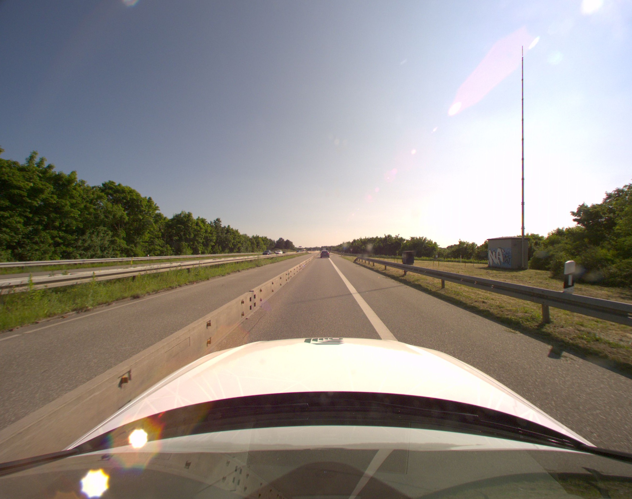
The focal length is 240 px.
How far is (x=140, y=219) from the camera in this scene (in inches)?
1291

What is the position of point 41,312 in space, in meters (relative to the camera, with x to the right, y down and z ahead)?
(-6.47, 1.48, 5.49)

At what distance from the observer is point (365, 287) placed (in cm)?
934

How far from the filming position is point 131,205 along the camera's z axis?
29845mm

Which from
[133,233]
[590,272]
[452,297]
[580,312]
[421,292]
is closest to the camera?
[580,312]

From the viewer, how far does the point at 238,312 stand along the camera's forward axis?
4.77 metres

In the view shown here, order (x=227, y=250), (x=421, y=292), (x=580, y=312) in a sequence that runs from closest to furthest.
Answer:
(x=580, y=312) → (x=421, y=292) → (x=227, y=250)

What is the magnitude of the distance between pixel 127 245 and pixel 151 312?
3276 cm

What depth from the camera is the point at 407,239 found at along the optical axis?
191ft

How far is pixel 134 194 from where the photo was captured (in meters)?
31.8

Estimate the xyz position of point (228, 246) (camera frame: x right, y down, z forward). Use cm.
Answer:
(-2398, -33, 6138)

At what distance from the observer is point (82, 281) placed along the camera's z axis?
7.22 metres

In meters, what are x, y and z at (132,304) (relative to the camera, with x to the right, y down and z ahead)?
(-5.60, 1.66, 7.04)

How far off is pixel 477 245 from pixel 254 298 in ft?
176

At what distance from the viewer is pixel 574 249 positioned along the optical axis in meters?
13.6

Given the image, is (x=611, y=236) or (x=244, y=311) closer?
(x=244, y=311)

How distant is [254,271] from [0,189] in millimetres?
20469

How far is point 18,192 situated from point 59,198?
3.93 meters

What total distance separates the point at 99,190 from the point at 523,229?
44.3m

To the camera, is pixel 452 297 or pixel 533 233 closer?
pixel 452 297

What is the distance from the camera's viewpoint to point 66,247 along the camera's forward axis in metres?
23.3

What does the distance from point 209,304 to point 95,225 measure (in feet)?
94.0

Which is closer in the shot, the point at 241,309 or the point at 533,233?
the point at 241,309
